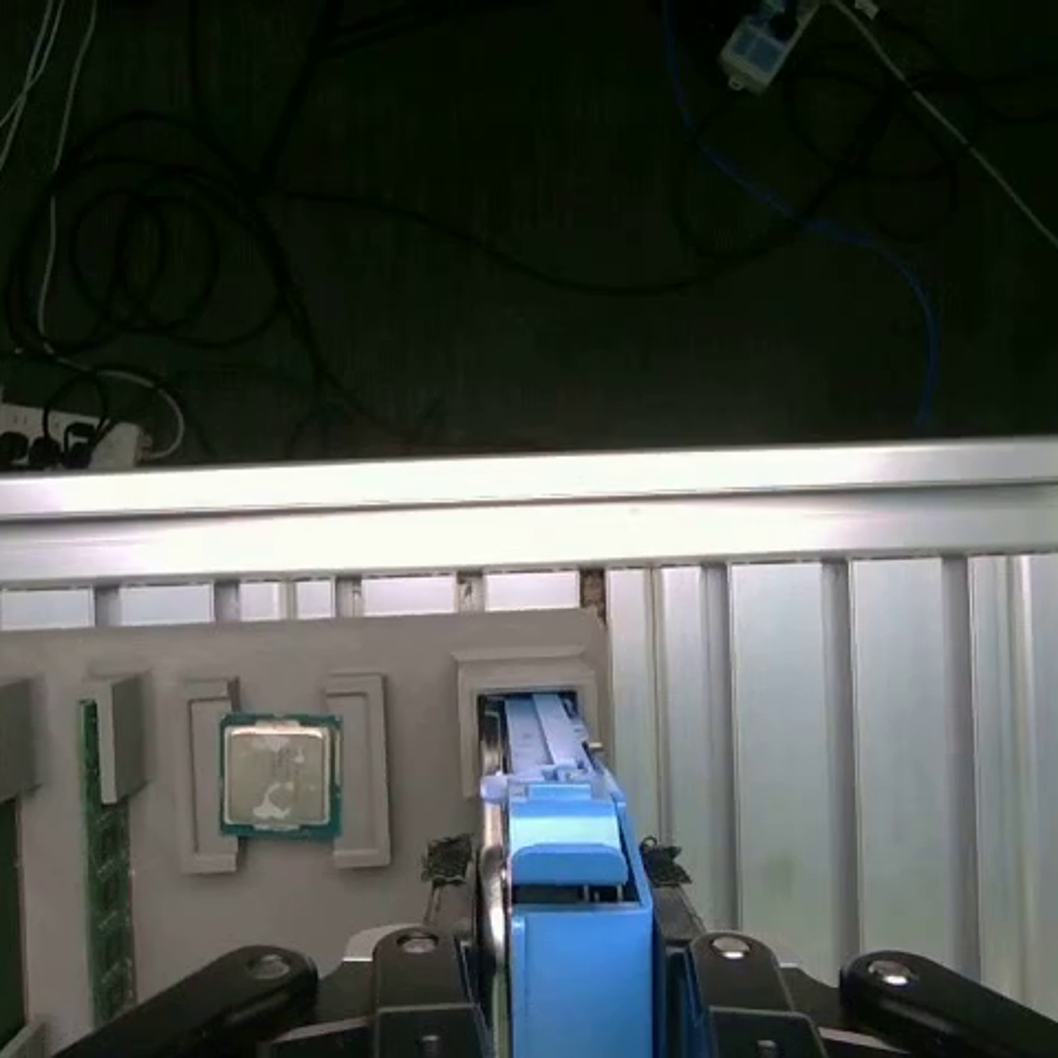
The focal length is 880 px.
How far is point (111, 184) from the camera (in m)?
1.103
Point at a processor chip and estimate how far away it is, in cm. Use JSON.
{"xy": [276, 759], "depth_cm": 26.3}
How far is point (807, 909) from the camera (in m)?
0.283
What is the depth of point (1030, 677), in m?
0.283
